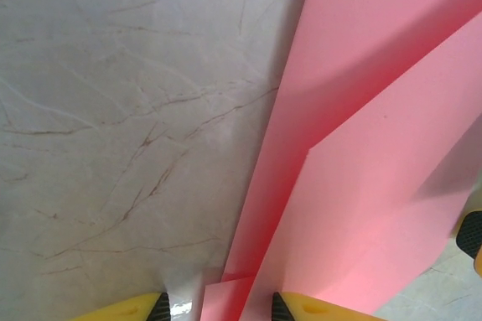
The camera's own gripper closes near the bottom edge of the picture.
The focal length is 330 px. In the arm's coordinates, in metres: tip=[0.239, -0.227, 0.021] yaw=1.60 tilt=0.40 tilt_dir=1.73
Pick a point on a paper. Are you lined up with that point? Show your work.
Paper: at (362, 33)
Going straight down, the gripper lands at: (212, 295)
Error right in the picture: about 0.040 m
Error up in the picture: about 0.071 m
Picture right, in the arm's axes = (cos(yaw), sin(yaw)) = (cos(1.60), sin(1.60)) = (-0.029, 1.000)
Picture up, in the arm's axes = (-sin(yaw), cos(yaw)) = (-1.000, -0.029)
Move = error right * picture right + error up * picture up = 0.040 * (-0.029, 1.000) + 0.071 * (-1.000, -0.029) = (-0.072, 0.038) m
New position = tip + move = (0.239, -0.227) + (-0.072, 0.038) = (0.167, -0.189) m
Length of the move = sqrt((-0.072)^2 + 0.038^2) = 0.081 m
Lined up (within 0.02 m)? 0.081 >= 0.02, so no
